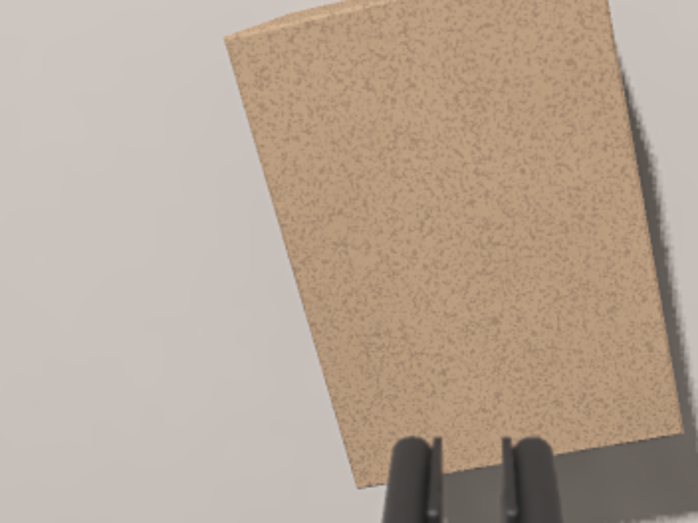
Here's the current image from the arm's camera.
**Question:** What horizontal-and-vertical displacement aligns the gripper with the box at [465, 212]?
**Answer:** Left: 0.1 centimetres and up: 1.4 centimetres

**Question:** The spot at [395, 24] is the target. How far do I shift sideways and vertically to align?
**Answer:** Left: 1.6 centimetres and up: 5.4 centimetres

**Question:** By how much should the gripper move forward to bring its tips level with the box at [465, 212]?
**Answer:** 9.6 centimetres

